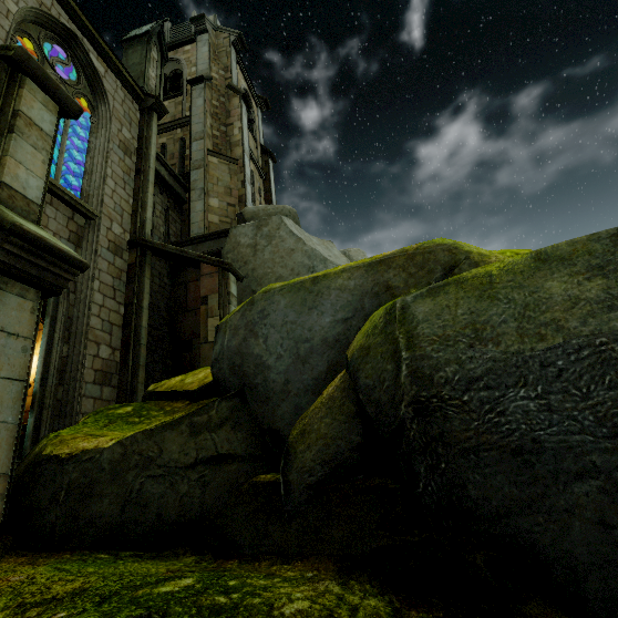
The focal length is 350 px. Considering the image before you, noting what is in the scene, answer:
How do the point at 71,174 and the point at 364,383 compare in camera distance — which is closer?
the point at 364,383

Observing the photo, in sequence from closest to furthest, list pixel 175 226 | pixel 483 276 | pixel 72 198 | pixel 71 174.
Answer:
pixel 483 276 → pixel 72 198 → pixel 71 174 → pixel 175 226

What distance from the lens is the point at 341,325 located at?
412cm

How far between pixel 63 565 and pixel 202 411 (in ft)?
5.71

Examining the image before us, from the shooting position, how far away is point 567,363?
6.20 ft

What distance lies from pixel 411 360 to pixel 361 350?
2.01 feet

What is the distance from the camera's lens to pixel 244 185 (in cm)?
1655

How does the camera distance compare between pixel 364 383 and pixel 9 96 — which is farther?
pixel 9 96

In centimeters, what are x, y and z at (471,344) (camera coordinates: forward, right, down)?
(217, 100, 22)

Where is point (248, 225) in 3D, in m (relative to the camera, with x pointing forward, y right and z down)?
(13.03, -2.19, -3.04)

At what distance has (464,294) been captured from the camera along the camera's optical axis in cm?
246

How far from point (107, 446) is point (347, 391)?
8.64 ft

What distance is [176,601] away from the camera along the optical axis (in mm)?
1831

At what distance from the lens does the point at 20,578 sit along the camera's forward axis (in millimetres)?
2519

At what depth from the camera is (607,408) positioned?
1.79 metres

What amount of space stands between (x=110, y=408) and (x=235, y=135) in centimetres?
1572

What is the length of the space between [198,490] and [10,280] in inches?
117

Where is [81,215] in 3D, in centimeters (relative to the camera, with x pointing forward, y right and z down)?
(1021, -645, -264)

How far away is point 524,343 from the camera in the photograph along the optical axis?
2024mm

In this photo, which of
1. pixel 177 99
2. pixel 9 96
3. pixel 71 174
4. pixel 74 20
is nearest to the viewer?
pixel 9 96

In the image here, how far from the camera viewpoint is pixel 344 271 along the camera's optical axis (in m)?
4.43

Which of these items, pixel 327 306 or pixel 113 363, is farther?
pixel 113 363

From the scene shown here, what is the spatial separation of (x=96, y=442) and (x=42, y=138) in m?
4.07
